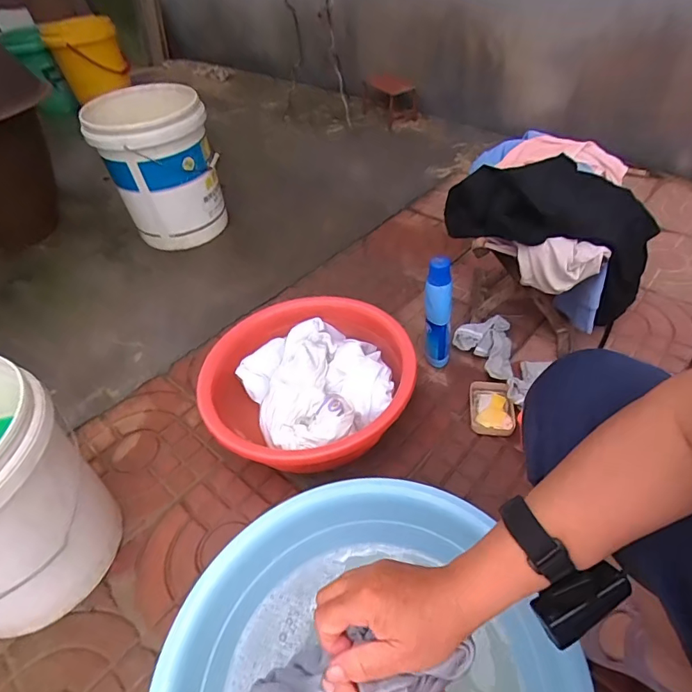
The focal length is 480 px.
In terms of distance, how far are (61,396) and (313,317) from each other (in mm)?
543

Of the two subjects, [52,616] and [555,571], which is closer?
[555,571]

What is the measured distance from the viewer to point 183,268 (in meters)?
1.307

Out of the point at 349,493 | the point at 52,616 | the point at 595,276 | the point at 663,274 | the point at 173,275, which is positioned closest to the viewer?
the point at 349,493

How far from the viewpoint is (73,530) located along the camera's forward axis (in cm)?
69.0

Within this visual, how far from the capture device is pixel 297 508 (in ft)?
2.082

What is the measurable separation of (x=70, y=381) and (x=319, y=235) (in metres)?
0.922

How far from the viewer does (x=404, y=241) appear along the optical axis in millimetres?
1344

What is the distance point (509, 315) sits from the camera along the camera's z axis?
107.9cm

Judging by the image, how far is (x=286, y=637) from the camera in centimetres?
61.7

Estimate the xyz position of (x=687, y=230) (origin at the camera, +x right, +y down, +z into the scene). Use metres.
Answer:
(0.913, -0.308, 1.214)

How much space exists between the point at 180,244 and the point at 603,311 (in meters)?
1.115

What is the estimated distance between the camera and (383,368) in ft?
2.927

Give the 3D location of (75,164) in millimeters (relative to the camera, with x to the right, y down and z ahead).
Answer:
(-925, -623, 1684)

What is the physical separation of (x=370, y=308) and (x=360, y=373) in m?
0.152

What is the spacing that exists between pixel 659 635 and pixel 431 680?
324 mm

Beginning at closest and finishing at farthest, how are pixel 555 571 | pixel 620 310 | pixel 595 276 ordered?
pixel 555 571, pixel 595 276, pixel 620 310

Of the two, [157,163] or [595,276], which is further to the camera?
[157,163]

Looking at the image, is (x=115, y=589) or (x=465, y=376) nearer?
(x=115, y=589)

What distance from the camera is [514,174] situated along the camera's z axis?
2.885 feet

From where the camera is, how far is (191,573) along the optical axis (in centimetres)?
75.5

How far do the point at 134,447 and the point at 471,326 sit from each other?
2.336ft

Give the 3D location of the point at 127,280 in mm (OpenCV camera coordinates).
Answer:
(-585, -176, 1315)
